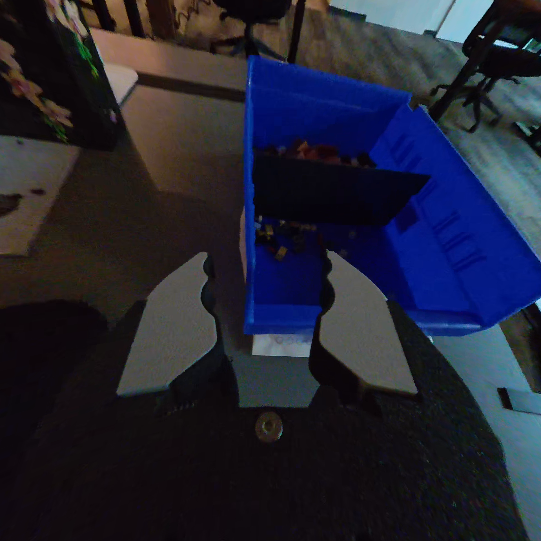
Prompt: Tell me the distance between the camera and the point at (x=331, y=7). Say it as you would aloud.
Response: three hundred twenty-nine centimetres

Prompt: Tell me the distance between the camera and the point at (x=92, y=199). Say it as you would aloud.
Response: twenty-six centimetres

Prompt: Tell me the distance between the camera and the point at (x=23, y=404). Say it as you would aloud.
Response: fifteen centimetres

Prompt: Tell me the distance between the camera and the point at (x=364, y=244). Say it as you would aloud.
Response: twenty-eight centimetres

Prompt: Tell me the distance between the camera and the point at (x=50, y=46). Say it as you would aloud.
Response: twenty-one centimetres

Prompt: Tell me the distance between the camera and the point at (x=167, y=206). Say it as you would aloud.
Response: twenty-seven centimetres

